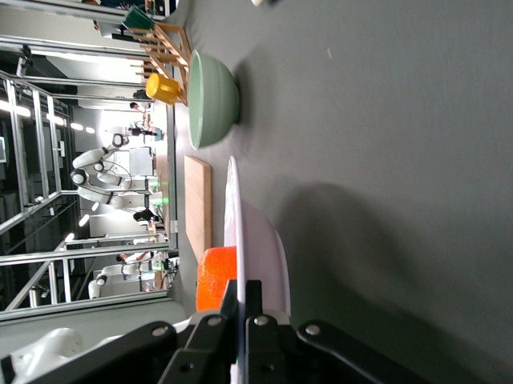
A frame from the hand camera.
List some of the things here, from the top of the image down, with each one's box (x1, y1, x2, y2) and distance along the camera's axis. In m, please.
- wooden dish rack: [128, 22, 192, 105]; 0.946 m
- green bowl: [188, 50, 240, 150]; 0.388 m
- wooden cutting board: [184, 156, 212, 261]; 0.688 m
- orange sponge: [196, 246, 236, 311]; 0.196 m

